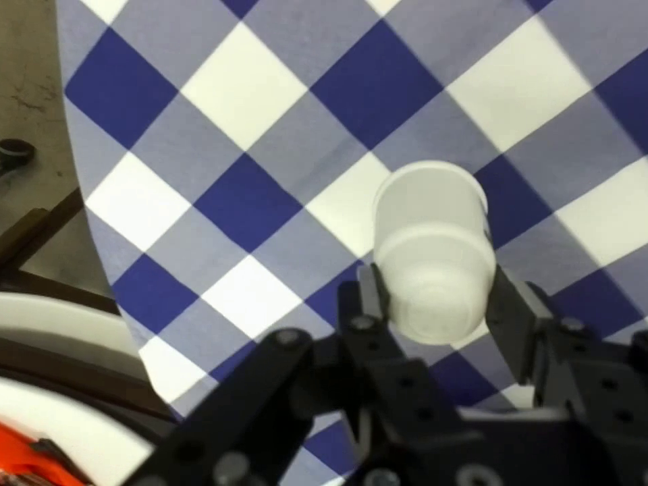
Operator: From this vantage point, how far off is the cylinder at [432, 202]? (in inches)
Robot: 6.6
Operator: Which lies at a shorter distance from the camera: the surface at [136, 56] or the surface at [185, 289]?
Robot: surface at [136, 56]
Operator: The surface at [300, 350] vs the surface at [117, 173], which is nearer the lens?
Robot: surface at [300, 350]
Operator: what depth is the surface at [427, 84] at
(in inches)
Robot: 8.8
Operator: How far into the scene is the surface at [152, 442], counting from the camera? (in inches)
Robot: 25.1
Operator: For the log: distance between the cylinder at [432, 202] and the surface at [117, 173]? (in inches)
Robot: 6.9
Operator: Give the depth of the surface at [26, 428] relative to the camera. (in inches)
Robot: 25.8
